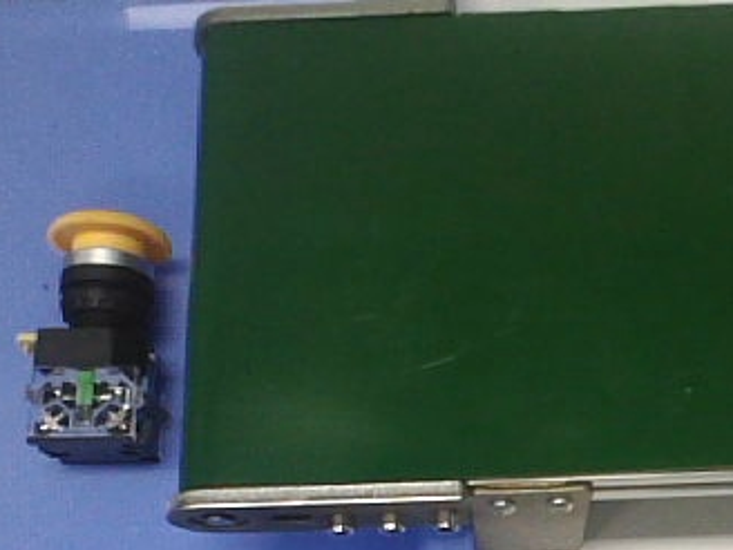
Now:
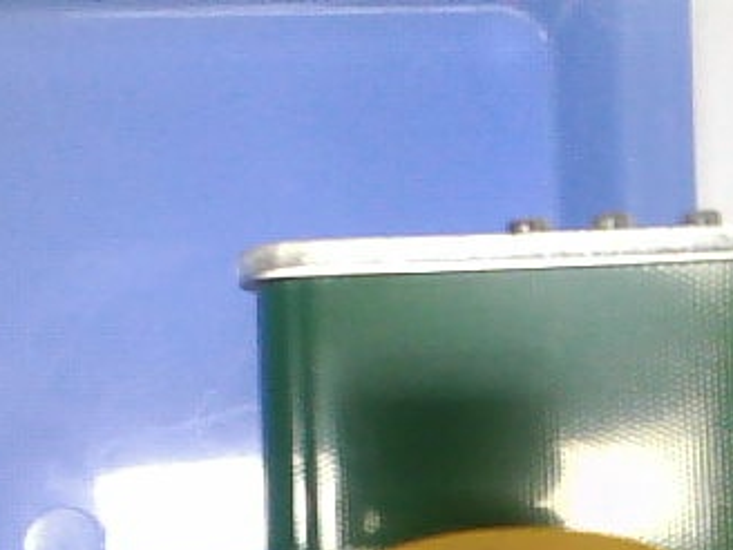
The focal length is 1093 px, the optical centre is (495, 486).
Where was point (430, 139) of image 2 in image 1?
hidden
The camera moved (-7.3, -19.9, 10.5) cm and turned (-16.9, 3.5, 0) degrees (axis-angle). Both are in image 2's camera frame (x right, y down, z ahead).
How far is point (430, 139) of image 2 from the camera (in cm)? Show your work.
Match in image 1: hidden, so can't triangulate
Depth ≈ 23.8 cm
